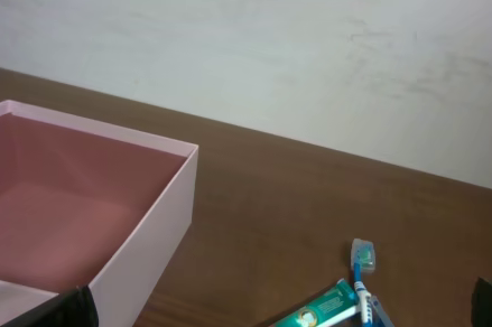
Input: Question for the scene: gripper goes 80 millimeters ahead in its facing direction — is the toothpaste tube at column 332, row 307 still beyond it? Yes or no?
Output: Yes.
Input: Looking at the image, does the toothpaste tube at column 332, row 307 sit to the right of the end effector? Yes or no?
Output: Yes.
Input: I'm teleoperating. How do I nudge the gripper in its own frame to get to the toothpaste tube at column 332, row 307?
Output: Right: 51 millimeters, down: 161 millimeters, forward: 160 millimeters.
